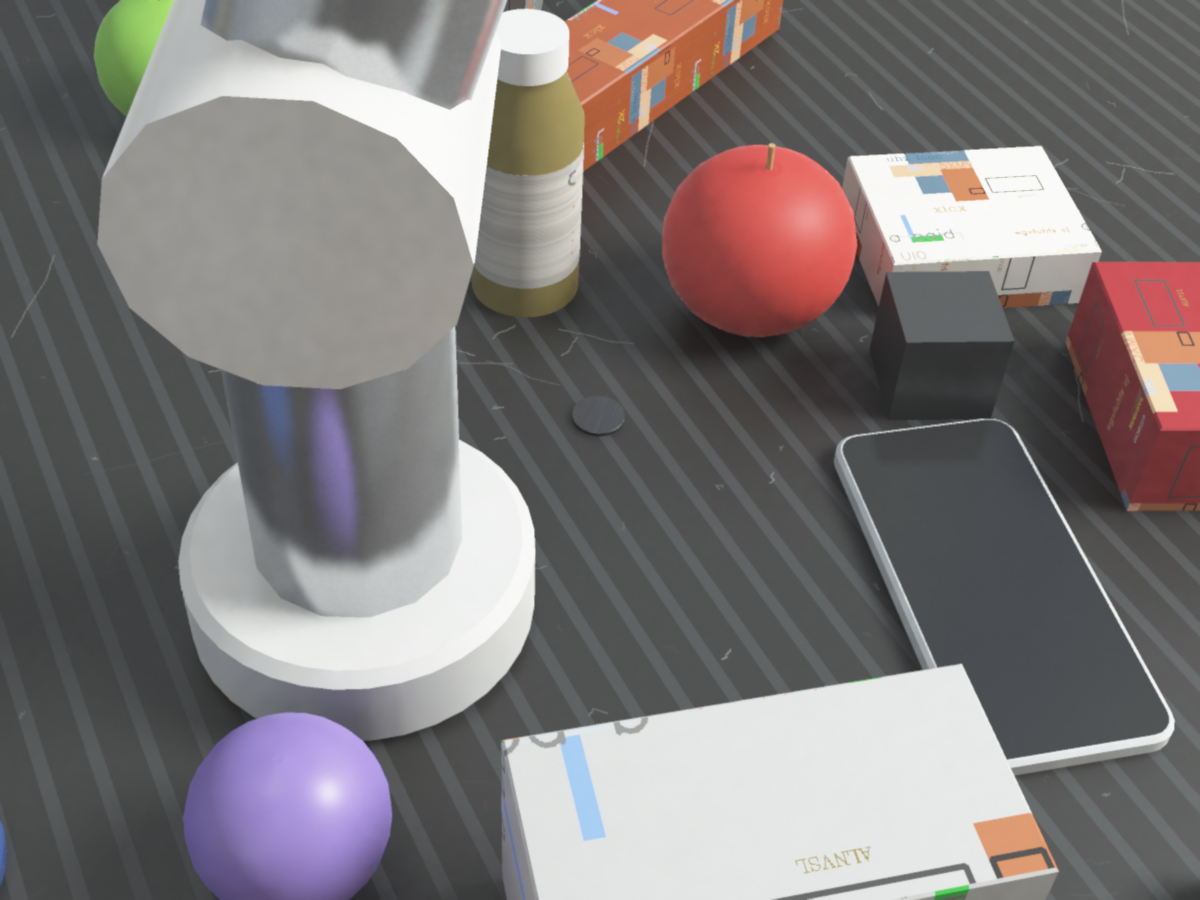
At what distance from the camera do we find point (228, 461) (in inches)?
22.64

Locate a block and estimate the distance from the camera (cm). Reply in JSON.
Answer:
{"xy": [940, 345], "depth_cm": 57.7}

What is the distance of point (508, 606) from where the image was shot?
49.3 cm

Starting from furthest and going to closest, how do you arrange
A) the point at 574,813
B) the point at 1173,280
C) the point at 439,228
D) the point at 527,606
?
the point at 1173,280 > the point at 527,606 > the point at 574,813 > the point at 439,228

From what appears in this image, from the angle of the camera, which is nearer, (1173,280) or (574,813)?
(574,813)

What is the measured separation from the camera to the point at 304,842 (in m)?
0.416

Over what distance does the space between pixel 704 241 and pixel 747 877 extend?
27.3cm

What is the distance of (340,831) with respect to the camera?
42.1 centimetres

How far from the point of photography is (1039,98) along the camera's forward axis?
762 millimetres

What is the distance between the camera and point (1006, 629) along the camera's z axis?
20.67 inches

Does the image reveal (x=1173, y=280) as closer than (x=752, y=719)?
No

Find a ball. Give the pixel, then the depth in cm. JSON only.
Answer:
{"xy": [287, 811], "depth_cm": 41.6}

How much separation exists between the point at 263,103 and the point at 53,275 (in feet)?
1.119

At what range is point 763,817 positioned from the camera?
399mm

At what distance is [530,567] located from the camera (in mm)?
505

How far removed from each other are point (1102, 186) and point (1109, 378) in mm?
157

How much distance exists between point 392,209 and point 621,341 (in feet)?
0.915

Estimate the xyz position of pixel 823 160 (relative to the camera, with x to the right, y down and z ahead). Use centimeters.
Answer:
(10.1, -13.1, 71.9)

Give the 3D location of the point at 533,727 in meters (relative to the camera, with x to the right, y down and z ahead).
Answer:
(-0.021, 0.087, 0.501)
